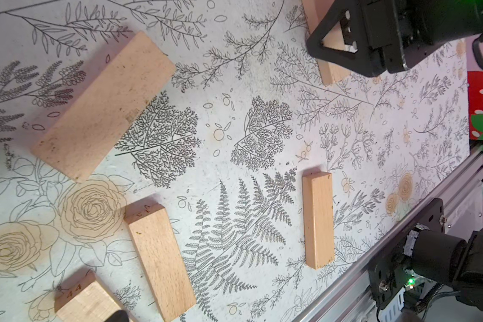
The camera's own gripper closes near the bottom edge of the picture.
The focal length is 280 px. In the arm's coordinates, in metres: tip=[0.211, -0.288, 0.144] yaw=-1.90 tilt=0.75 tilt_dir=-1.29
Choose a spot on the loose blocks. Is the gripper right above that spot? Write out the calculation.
Loose blocks: at (161, 262)
Where the gripper would land: (158, 231)
Error right in the image ≈ 0.001 m
Error up in the image ≈ -0.020 m
Image right, in the arm's axes = (cos(yaw), sin(yaw)) = (cos(-1.90), sin(-1.90)) = (-0.323, -0.946)
Image up, in the arm's axes = (-sin(yaw), cos(yaw)) = (0.946, -0.323)
Move = error right × image right + error up × image up = 0.001 × (-0.323, -0.946) + (-0.020) × (0.946, -0.323) = (-0.019, 0.006) m
Goal = tip + move = (0.211, -0.288) + (-0.019, 0.006) = (0.192, -0.282) m
Distance to move = √((-0.019)² + 0.006²) = 0.01992 m
Lined up (within 0.02 m)? 0.01992 < 0.02, so yes
